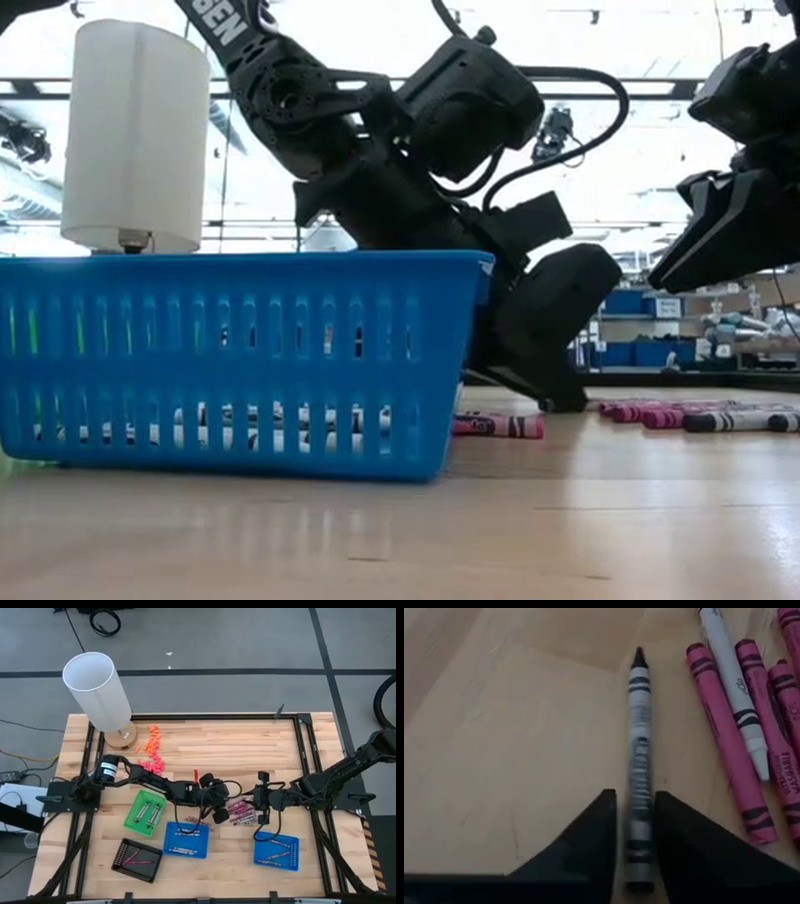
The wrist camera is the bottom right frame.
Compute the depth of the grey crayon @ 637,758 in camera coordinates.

9.9 cm

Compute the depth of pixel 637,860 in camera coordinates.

8.9 cm

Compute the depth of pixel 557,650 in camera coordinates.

11.6 cm

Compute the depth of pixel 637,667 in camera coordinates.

11.0 cm

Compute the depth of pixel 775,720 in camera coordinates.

10.1 cm

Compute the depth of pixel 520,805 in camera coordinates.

9.4 cm

